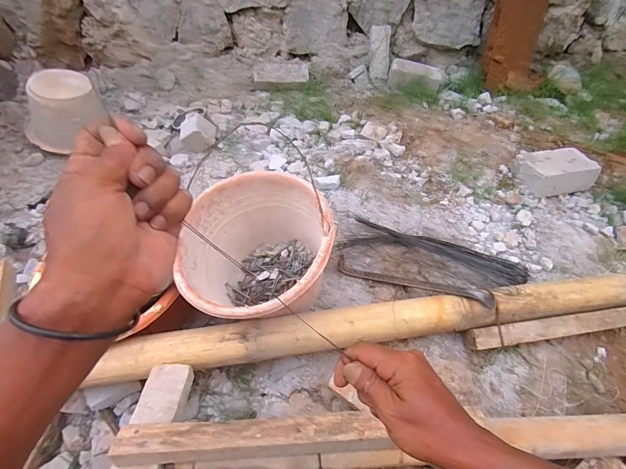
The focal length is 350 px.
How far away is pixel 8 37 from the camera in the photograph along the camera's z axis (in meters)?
1.305

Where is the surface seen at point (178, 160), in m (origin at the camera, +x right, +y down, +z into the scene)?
(-0.402, -0.227, 1.124)

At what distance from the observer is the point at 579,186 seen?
896mm

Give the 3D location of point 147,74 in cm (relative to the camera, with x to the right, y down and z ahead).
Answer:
(-61.9, -60.9, 142.2)

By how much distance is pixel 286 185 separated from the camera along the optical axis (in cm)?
68.8

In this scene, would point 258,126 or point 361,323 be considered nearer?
point 361,323

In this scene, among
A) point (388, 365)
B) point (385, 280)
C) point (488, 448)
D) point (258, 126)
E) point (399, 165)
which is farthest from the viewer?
point (258, 126)

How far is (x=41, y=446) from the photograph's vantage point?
609 millimetres

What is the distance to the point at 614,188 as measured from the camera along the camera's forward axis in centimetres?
95.9

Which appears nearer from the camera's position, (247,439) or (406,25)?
(247,439)

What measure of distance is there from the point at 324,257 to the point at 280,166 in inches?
22.11

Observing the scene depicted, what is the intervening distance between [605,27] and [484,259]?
145.7 centimetres

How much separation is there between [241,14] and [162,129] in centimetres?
55.9

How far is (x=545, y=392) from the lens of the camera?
1.978ft

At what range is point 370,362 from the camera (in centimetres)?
29.3

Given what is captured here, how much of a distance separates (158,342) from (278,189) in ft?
1.086

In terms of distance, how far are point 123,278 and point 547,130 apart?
4.422 ft

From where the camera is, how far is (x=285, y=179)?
68.2 cm

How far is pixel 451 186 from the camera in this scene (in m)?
0.930

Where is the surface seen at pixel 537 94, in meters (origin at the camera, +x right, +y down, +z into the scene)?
(0.896, -0.560, 1.320)

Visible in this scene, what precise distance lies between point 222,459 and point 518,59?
157.2 cm

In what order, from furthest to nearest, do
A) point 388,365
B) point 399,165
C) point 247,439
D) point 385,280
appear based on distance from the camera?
point 399,165 > point 385,280 > point 247,439 > point 388,365

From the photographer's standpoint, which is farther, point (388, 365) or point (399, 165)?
point (399, 165)
